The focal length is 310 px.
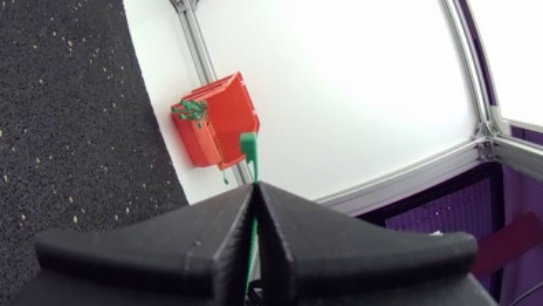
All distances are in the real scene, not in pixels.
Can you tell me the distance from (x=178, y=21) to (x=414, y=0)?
0.69 m

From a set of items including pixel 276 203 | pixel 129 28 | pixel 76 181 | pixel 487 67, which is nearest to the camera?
pixel 276 203

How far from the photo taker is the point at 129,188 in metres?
0.36

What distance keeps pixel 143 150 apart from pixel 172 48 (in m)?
0.35

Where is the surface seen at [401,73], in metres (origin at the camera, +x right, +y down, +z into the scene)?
(0.371, -0.214, 0.808)

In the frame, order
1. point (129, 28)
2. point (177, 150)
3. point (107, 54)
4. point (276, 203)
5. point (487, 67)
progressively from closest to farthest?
point (276, 203)
point (107, 54)
point (129, 28)
point (177, 150)
point (487, 67)

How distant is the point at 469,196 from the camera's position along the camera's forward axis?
256.7cm

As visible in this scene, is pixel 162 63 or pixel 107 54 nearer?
pixel 107 54

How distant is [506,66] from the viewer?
62.4 centimetres

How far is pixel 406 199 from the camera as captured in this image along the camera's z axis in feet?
8.58

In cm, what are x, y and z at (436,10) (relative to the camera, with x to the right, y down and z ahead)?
(49.7, -39.8, 75.3)

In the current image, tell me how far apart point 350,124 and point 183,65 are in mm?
479

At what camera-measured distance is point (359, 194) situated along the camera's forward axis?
0.85 m

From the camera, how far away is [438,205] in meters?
2.61

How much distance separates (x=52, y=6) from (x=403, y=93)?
33.23 inches

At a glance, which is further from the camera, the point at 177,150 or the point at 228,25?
the point at 228,25

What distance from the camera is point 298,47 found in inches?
32.19

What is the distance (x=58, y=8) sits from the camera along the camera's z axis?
0.28 m

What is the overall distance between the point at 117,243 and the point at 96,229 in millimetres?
295

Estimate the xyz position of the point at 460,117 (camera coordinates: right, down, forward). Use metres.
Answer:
(0.576, -0.087, 0.821)

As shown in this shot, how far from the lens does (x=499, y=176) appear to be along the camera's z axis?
240.4cm

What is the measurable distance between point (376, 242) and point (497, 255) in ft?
9.62

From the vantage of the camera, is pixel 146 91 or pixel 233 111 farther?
pixel 233 111
